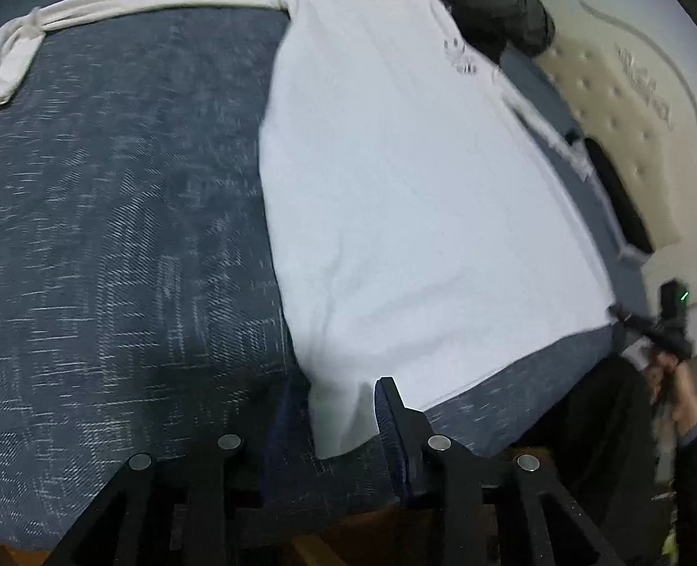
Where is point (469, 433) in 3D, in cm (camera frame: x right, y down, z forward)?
(8.1, 9.7, 17.1)

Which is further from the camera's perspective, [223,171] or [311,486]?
[223,171]

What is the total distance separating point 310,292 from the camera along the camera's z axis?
6.03 inches

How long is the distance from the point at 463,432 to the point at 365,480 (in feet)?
0.247

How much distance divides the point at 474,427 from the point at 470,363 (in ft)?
0.144

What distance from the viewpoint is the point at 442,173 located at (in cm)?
24.5

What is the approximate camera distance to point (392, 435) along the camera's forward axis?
8.7 centimetres

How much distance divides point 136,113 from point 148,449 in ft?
0.623

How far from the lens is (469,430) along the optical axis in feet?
0.564

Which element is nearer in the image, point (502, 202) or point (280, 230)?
point (280, 230)

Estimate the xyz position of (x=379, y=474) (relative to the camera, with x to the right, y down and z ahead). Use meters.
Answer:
(0.017, 0.099, 0.135)

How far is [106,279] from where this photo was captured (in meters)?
0.104

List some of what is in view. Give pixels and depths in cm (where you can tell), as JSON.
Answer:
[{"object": "cream tufted headboard", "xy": [649, 129]}, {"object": "white long-sleeved shirt", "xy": [411, 203], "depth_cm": 21.2}]

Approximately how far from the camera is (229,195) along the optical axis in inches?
5.88

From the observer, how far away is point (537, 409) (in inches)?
8.46

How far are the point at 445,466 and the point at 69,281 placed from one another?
0.161 metres

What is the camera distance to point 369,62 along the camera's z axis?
26.4cm
